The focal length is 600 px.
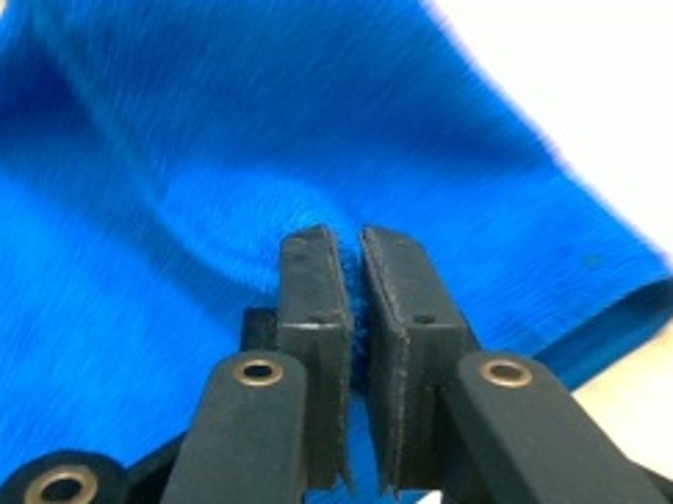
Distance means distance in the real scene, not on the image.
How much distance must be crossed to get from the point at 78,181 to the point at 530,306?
0.114m

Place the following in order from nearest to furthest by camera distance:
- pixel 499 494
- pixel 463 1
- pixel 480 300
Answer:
pixel 499 494, pixel 480 300, pixel 463 1

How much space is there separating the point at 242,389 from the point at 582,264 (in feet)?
0.271

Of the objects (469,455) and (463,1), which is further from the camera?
(463,1)

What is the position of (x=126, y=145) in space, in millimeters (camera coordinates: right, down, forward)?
(-51, -26, 142)

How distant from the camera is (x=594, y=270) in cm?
12.1

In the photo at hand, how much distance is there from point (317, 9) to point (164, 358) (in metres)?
0.081

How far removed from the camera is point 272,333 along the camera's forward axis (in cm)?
8.9

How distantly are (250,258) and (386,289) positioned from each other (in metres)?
0.046

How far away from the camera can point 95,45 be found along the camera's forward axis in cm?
13.0

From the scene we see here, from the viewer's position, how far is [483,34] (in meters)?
0.199

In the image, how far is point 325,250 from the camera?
0.322ft

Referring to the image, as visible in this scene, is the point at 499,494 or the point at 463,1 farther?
the point at 463,1

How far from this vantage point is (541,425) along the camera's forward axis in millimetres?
61

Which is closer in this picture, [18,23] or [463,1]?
[18,23]

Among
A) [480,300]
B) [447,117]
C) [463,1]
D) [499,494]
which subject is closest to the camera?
[499,494]

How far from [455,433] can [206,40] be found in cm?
10.0

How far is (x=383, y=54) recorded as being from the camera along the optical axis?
0.136 m

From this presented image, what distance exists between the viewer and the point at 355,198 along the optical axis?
14.8 cm

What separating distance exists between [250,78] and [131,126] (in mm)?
31

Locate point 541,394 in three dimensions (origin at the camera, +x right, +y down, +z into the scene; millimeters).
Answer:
(22, 15, 67)

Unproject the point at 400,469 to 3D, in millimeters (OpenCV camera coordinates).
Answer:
(8, 28, 79)

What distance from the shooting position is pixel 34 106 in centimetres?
15.5
